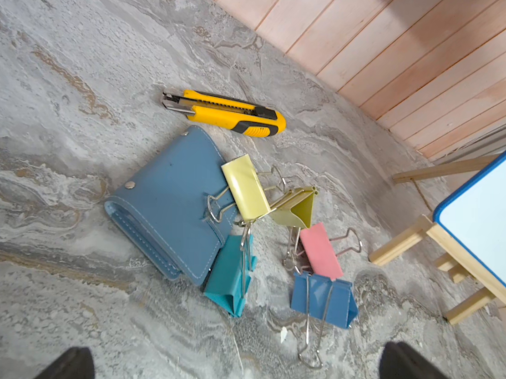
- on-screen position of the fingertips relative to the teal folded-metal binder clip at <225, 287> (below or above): below
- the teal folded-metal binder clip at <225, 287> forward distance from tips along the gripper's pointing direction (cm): 9.5
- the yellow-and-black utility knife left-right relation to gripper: left
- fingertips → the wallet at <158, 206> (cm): 12.2
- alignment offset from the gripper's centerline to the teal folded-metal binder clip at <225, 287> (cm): 0.8 to the left, 6.9 down
